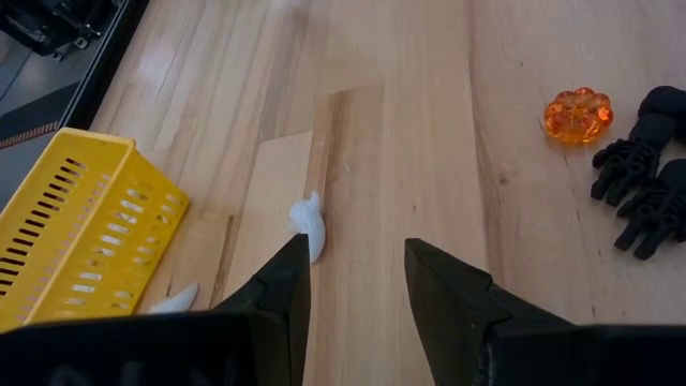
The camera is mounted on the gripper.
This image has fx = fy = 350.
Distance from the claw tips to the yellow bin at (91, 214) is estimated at 15.7 centimeters.
